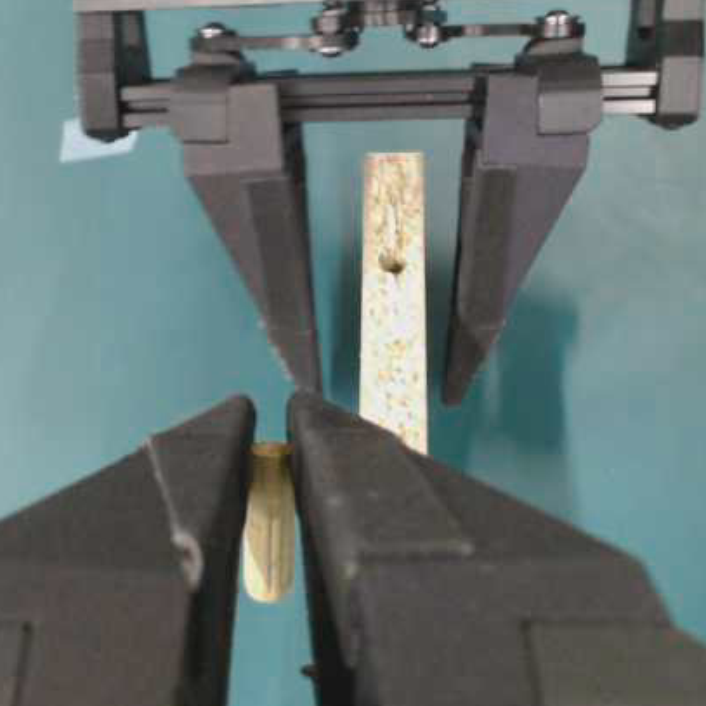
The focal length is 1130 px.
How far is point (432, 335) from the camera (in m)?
0.319
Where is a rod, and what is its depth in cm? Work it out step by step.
Location: (268, 547)
Opposite edges: (268, 443), (268, 602)
Size in pixels = 602 - 443 = 159 px
Real size ≈ 2.1 cm
Distance from the camera = focal length * real size / size in pixels = 1130 * 2.1 / 159 = 14.9 cm
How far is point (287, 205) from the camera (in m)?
0.256
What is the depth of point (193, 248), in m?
0.346
